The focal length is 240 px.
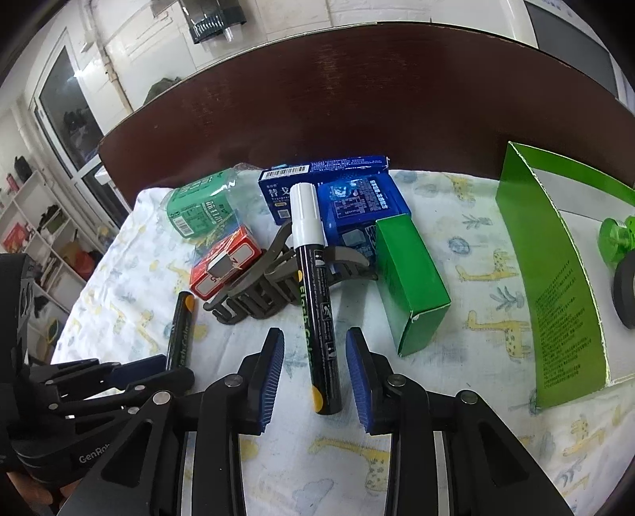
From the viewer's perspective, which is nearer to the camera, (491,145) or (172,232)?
(491,145)

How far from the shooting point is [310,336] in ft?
0.41

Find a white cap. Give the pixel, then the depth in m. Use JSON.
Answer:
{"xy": [306, 215], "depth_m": 0.141}

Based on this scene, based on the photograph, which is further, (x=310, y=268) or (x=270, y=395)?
(x=310, y=268)

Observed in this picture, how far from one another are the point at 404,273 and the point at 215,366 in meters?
0.14

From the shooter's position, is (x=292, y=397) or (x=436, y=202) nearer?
(x=292, y=397)

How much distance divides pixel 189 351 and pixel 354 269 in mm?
144

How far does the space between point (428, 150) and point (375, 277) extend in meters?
0.14

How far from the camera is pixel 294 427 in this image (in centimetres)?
12.6

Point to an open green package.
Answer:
(556, 278)

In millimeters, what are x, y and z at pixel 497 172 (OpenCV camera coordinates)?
(184, -100, 182)

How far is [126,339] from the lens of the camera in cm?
19.4

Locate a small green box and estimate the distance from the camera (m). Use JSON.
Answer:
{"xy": [413, 282], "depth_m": 0.103}

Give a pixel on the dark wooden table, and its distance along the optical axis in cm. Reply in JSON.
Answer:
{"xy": [357, 99], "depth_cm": 17.7}

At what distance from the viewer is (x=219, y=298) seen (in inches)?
6.58

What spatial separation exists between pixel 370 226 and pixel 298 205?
46mm

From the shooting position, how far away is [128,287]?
24.4 cm

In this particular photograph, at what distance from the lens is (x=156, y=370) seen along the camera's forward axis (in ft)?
0.49

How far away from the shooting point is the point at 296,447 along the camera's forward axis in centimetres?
11.7

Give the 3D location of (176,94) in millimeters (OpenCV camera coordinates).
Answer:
(-163, -207, 194)

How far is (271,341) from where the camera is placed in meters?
0.10
